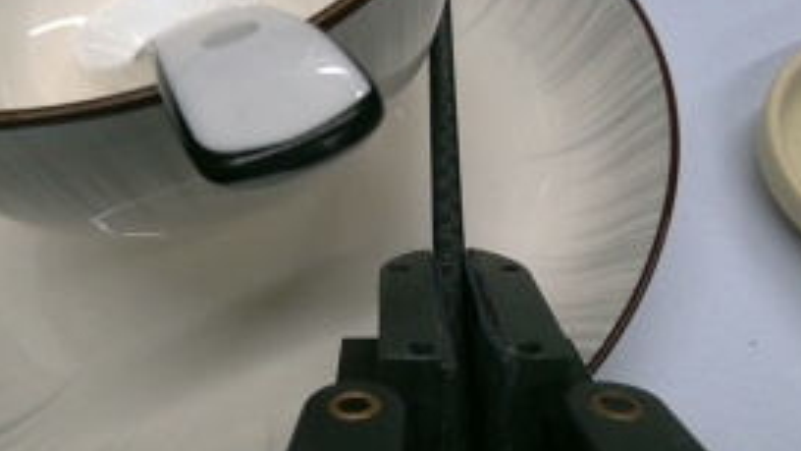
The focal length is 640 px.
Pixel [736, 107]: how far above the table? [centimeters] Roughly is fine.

Its height is 0 cm.

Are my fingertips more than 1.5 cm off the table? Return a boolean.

True

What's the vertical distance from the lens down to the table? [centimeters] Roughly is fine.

The camera is at 13 cm.

